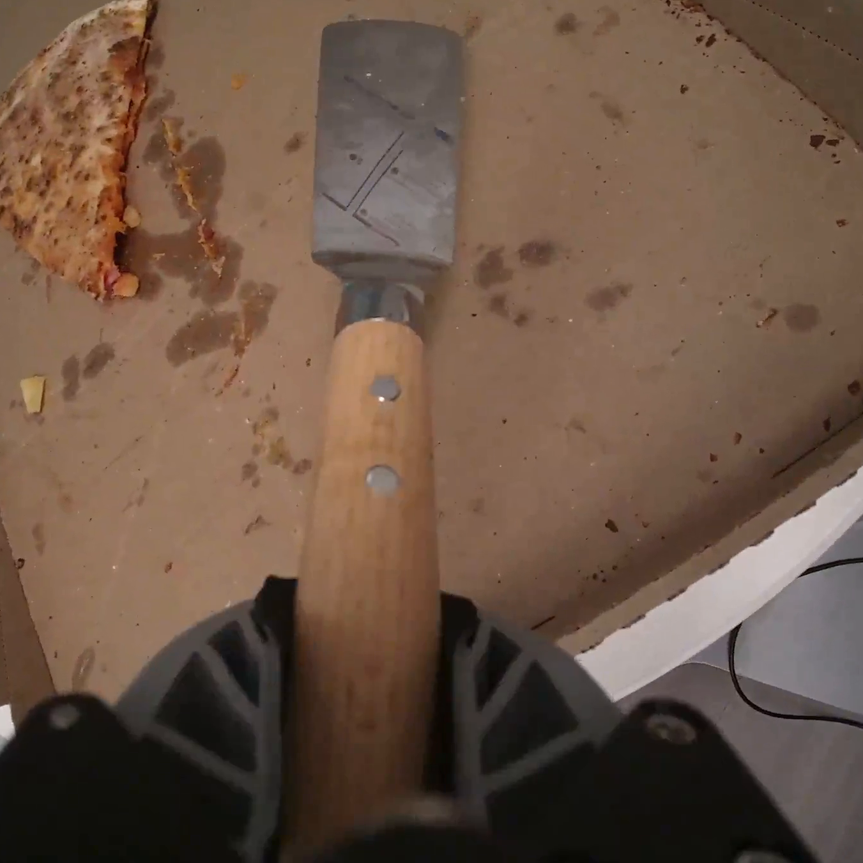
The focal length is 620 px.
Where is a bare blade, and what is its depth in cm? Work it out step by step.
Pixel: (387, 149)
Endpoints: (316, 151), (460, 157)
Size in pixels = √((460 - 316)² + (157 - 151)²) = 144 px
Physical size ≈ 5.2 cm
Distance from the camera = focal length × physical size / size in pixels = 620 × 5.2 / 144 = 22.4 cm
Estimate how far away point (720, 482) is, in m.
0.19
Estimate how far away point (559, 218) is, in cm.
22.5
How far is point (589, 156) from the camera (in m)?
0.22
